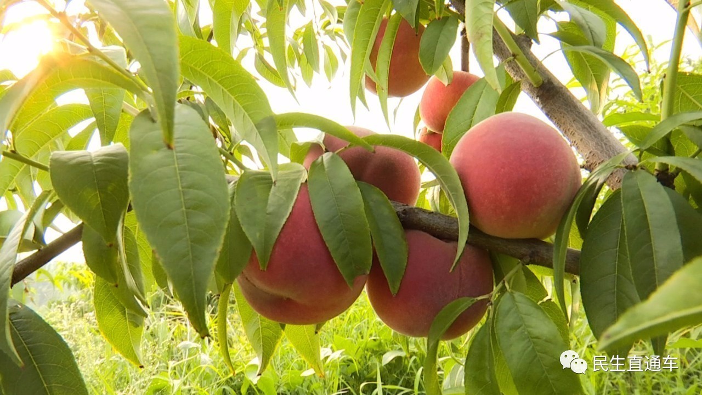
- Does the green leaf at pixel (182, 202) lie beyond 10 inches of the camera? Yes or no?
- yes
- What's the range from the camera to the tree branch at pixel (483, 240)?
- 19.7 inches from the camera.
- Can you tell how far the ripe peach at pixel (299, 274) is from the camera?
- 18.1 inches or so.
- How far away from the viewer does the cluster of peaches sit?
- Maybe 18.5 inches.
